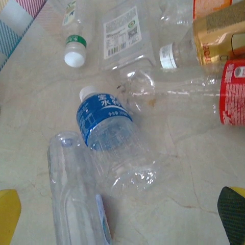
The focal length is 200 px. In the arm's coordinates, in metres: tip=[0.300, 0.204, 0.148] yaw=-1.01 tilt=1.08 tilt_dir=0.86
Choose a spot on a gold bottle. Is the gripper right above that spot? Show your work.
Gold bottle: pixel (241, 30)
Going straight down, the gripper lands at: (186, 221)
Offset right in the image ≈ 0.092 m
Offset up in the image ≈ 0.150 m
Image right, in the arm's axes = (cos(yaw), sin(yaw)) = (cos(-1.01), sin(-1.01)) = (0.532, -0.847)
Image up, in the arm's axes = (-sin(yaw), cos(yaw)) = (0.847, 0.532)
Move = offset right · image right + offset up · image up = 0.092 · (0.532, -0.847) + 0.150 · (0.847, 0.532) = (0.176, 0.002) m
New position = tip + move = (0.300, 0.204) + (0.176, 0.002) = (0.476, 0.206) m
Length of the move = √(0.176² + 0.002²) = 0.176 m
Lined up (within 0.02 m)? 0.176 ≥ 0.02, so no
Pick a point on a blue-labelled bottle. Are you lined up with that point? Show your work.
Blue-labelled bottle: pixel (108, 138)
Going straight down, the gripper lands at: (186, 221)
Offset right in the image ≈ -0.067 m
Offset up in the image ≈ 0.091 m
Image right, in the arm's axes = (cos(yaw), sin(yaw)) = (cos(-1.01), sin(-1.01)) = (0.532, -0.847)
Image up, in the arm's axes = (-sin(yaw), cos(yaw)) = (0.847, 0.532)
Move = offset right · image right + offset up · image up = -0.067 · (0.532, -0.847) + 0.091 · (0.847, 0.532) = (0.041, 0.105) m
New position = tip + move = (0.300, 0.204) + (0.041, 0.105) = (0.341, 0.309) m
Length of the move = √(0.041² + 0.105²) = 0.113 m
Lined up (within 0.02 m)? 0.113 ≥ 0.02, so no
